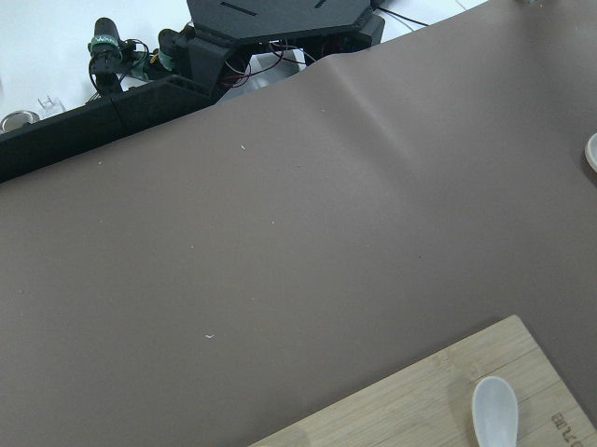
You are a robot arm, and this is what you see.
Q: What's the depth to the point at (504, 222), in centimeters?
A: Close to 46.2 centimeters.
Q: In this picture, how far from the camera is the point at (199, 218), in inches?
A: Approximately 18.1 inches.
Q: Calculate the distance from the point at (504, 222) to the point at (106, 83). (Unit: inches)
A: It comes to 21.4 inches.
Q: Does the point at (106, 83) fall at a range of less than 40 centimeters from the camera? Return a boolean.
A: false
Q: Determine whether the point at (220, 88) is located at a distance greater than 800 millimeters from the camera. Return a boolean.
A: false
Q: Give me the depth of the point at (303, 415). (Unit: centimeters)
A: The depth is 37.0 centimeters.
